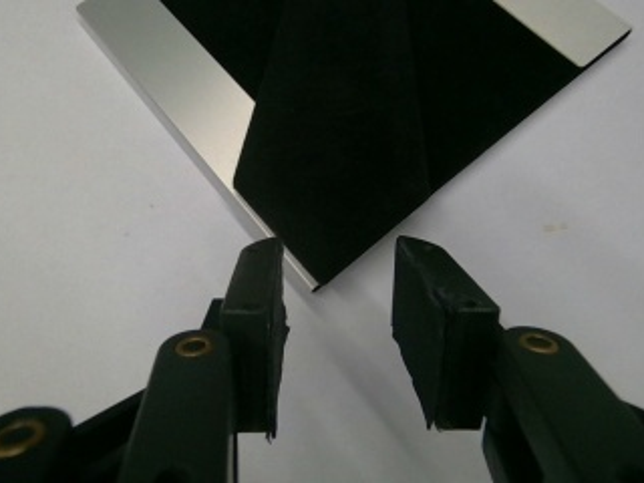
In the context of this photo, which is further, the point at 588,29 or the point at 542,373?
the point at 588,29

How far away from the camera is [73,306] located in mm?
145

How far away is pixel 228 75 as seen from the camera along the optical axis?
0.564 feet

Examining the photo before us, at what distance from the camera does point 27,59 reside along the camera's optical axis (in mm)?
175

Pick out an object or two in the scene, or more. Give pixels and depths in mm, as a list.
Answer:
- plate (359, 121): 162 mm

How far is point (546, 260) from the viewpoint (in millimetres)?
153

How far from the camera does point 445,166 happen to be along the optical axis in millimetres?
160

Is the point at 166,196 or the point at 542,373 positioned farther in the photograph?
the point at 166,196

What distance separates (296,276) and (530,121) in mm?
106

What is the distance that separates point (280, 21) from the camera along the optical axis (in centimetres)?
17.7

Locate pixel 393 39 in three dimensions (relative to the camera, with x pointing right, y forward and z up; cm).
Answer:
(2.8, 17.4, 8.0)

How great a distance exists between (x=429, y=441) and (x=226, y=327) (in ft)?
0.306

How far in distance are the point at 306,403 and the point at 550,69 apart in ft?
0.506

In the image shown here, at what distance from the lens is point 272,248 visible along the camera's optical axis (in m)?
0.095

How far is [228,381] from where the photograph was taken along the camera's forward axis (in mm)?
60

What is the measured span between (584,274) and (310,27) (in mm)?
137

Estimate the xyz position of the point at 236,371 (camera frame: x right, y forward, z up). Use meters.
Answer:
(-0.014, 0.070, -0.021)

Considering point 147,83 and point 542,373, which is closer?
point 542,373
